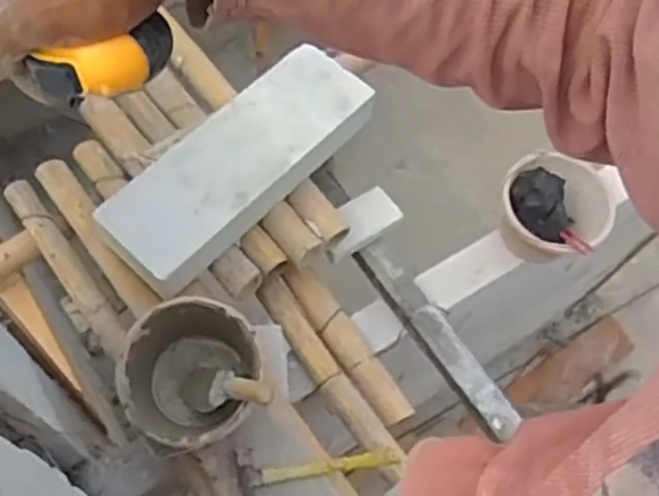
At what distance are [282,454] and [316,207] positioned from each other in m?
0.482

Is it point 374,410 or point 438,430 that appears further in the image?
point 438,430

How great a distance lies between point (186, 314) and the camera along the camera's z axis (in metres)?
1.235

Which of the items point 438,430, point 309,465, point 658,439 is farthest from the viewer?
point 438,430

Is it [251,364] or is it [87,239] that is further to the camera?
[87,239]

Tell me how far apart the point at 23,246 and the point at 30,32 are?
125.8 centimetres

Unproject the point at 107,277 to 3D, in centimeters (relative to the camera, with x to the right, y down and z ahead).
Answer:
(-43.8, 5.9, 143.5)

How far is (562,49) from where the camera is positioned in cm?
36.6

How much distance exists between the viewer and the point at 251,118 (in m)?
1.410

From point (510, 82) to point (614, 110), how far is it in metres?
0.053

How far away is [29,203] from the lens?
56.81 inches

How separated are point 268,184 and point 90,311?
416 millimetres

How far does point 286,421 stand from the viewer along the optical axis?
1281mm

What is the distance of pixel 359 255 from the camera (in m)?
1.571

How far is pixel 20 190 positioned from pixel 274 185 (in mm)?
508

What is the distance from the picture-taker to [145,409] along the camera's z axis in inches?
47.73

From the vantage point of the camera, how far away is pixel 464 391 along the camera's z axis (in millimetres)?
1461

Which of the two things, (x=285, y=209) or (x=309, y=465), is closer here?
(x=309, y=465)

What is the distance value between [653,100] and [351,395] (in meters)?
1.179

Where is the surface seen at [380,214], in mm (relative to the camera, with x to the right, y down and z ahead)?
(106, -71, 1557)

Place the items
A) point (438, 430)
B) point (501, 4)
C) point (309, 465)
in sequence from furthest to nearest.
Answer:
1. point (438, 430)
2. point (309, 465)
3. point (501, 4)

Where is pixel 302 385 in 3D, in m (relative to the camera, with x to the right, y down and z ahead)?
(-0.055, 0.276, 1.480)

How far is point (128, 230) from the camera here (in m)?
1.315
